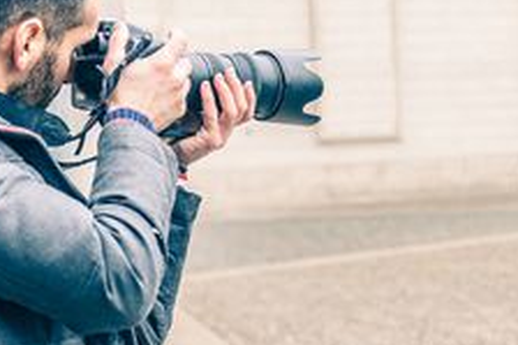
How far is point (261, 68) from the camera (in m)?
2.06
